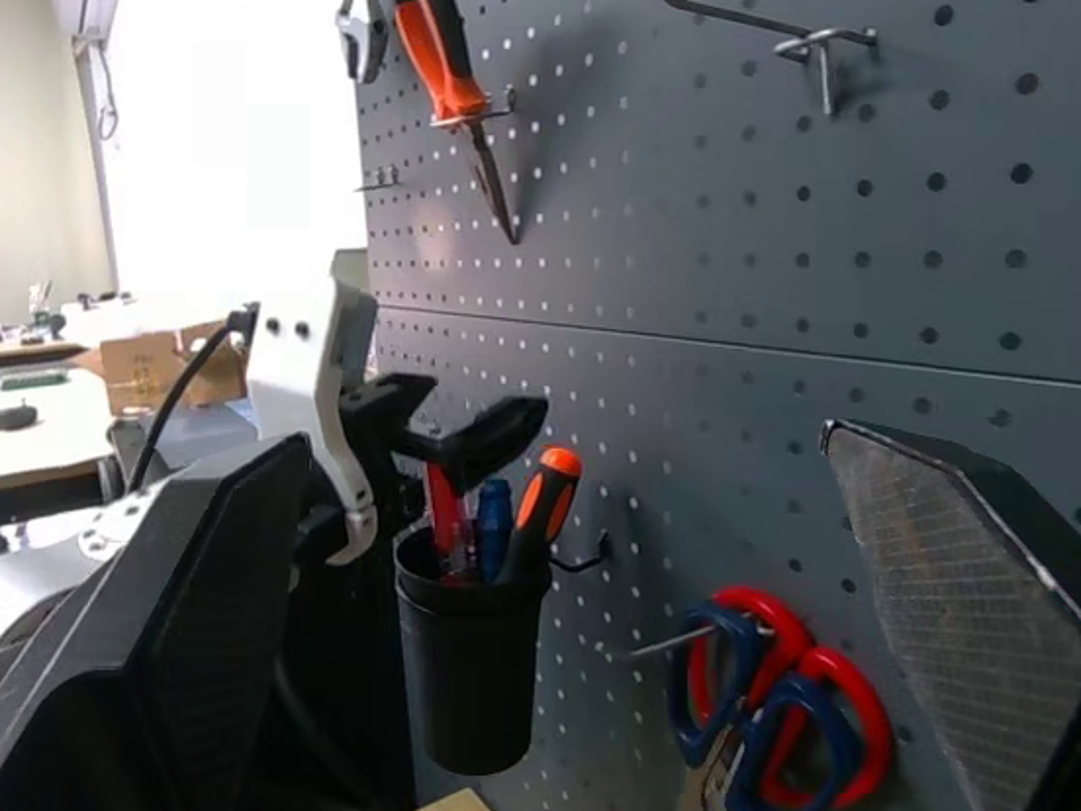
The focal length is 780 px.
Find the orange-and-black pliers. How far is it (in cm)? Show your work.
Location: (429, 24)
Opposite edges: (434, 104), (480, 89)
Apparent span = √((480 - 434)² + (104 - 89)²) = 48 px
Actual span ≈ 2.8 cm
Distance = focal length · actual span / apparent span = 780 · 2.8 / 48 = 45.5 cm
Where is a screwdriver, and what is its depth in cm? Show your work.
Location: (551, 488)
Opposite edges: (523, 572), (563, 449)
Apparent span = √((563 - 523)² + (572 - 449)²) = 129 px
Actual span ≈ 6.5 cm
Distance = focal length · actual span / apparent span = 780 · 6.5 / 129 = 39.3 cm
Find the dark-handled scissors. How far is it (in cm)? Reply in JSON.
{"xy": [739, 719], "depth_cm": 32.0}
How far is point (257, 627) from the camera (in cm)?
8.4
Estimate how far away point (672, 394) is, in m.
0.345
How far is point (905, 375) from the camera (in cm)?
25.0
